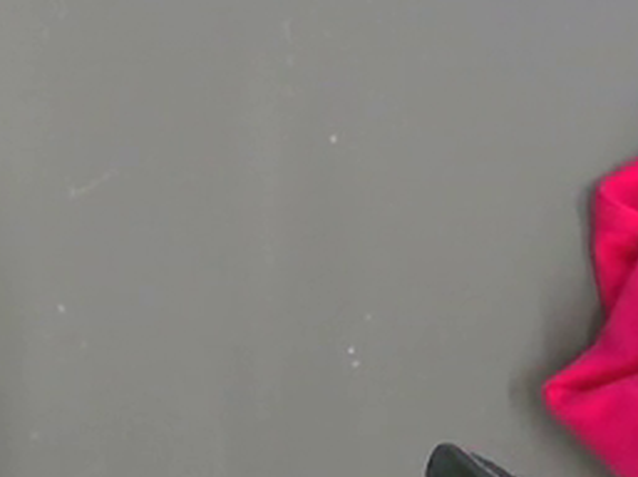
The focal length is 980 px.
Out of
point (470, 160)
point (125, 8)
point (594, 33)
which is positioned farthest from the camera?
point (594, 33)

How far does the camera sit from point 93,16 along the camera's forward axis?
14.68 inches

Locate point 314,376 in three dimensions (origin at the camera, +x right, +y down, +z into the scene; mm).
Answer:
(-2, 51, 363)

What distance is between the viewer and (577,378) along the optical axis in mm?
375

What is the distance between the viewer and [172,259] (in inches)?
14.06

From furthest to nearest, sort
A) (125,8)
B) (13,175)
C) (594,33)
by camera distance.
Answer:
(594,33), (125,8), (13,175)

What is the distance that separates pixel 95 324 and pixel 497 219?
0.17m

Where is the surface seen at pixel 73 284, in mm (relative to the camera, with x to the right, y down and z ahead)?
(-88, 16, 342)

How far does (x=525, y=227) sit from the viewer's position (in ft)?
1.34

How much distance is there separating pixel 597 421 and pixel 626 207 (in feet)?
0.31

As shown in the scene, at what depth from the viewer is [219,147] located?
0.38 meters

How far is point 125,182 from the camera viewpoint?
359 millimetres

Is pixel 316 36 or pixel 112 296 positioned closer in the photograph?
pixel 112 296

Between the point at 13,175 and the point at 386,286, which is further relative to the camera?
the point at 386,286

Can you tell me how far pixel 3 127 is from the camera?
0.35 metres

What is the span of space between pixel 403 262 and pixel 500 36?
0.11m

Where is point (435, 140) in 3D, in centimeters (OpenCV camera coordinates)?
(4.5, -3.8, 40.7)

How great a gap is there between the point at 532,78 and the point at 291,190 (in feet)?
0.39

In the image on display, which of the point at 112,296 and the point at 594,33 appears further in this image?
the point at 594,33

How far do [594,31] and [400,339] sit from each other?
0.17m

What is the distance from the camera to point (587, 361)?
380 mm

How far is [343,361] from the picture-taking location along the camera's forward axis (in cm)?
36.9

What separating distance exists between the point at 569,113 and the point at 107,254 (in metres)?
0.20
